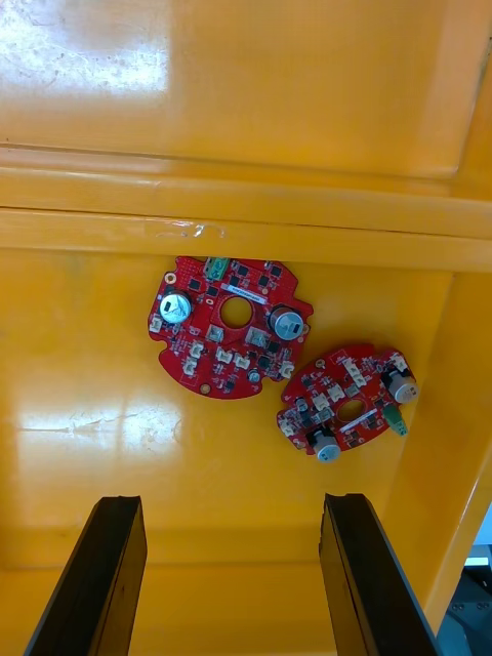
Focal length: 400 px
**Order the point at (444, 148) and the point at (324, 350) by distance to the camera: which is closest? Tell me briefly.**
The point at (444, 148).

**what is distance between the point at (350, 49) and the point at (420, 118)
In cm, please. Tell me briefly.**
Approximately 5.1 cm.

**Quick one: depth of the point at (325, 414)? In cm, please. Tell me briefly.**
26.0 cm, roughly.

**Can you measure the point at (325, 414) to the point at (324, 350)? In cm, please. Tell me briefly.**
4.3 cm or so.

